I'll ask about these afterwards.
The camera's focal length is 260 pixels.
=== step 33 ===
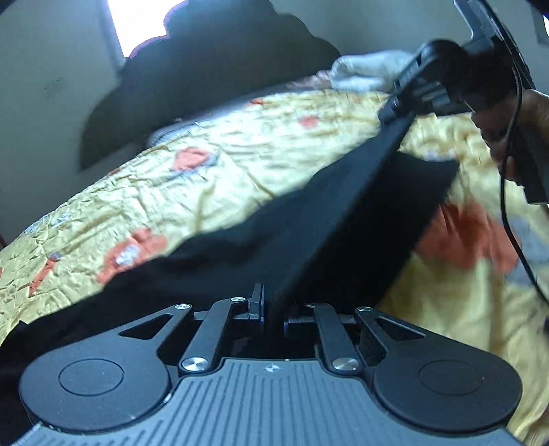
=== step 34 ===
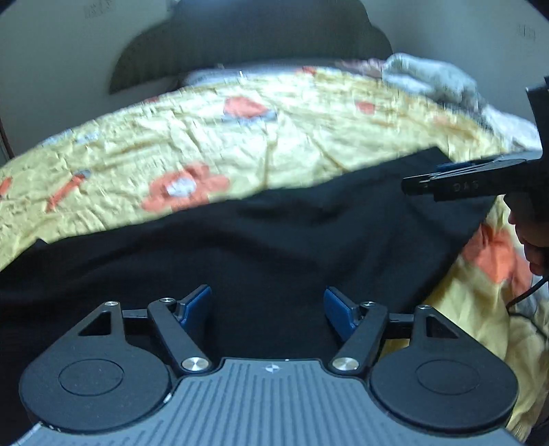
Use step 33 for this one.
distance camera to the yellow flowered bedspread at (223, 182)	0.338 meters.
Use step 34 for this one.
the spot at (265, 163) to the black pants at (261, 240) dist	0.130 meters.
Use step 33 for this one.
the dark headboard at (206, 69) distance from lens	1.210 meters.
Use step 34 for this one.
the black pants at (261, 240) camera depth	0.189 meters.
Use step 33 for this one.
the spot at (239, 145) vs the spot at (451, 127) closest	The spot at (451, 127).
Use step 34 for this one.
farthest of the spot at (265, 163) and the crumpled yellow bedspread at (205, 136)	The crumpled yellow bedspread at (205, 136).
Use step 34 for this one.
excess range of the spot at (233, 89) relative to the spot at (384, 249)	0.390 meters.
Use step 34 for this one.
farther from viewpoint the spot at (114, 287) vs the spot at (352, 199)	The spot at (352, 199).
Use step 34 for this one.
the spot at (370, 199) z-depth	0.226 meters.
